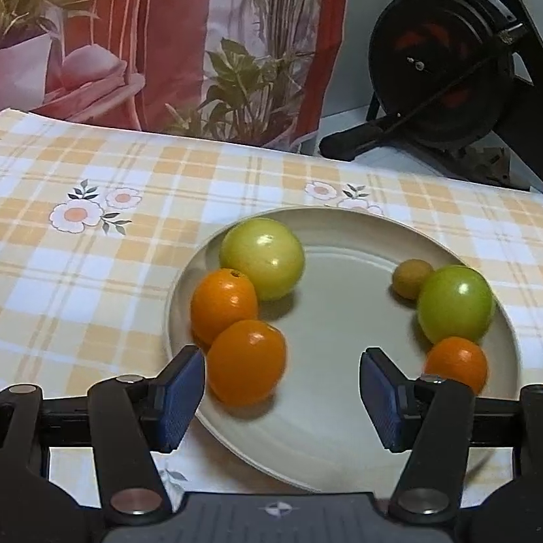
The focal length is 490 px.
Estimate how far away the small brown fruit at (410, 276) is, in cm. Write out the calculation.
Actual size ~ 2.8 cm
Endpoints: (397, 297), (421, 259)
Size in the image = sqrt((421 - 397)**2 + (297 - 259)**2) = 45 px
Distance from the camera = focal length * actual size / size in the image = 490 * 2.8 / 45 = 30.5 cm
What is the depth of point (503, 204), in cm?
42.7
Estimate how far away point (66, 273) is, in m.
0.287
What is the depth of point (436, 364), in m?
0.236
